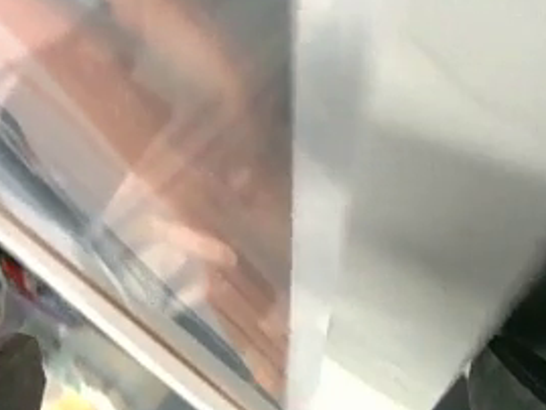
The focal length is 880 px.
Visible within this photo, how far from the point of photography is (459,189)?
0.368 feet

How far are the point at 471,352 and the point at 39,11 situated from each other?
0.324ft

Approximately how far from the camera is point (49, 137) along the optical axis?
22.2 centimetres

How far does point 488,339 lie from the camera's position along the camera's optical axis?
0.136 metres

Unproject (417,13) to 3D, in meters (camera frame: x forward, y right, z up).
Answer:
(0.092, 0.015, 0.020)

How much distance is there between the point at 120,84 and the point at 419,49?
0.263 ft

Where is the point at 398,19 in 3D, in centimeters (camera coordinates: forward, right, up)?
(9.4, 1.3, 2.0)

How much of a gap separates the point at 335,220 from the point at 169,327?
17.4 centimetres

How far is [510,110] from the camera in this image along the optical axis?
3.68 inches

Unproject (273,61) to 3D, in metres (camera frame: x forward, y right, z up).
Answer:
(0.119, 0.000, 0.019)

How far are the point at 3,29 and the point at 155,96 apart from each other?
0.048 metres

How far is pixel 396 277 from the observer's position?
0.479 feet

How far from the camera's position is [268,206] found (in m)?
0.159

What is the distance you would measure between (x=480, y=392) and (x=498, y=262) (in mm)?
26

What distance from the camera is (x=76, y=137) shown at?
0.207m

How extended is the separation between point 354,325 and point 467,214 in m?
0.069

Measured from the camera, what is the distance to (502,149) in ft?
0.327

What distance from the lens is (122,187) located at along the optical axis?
0.704 feet
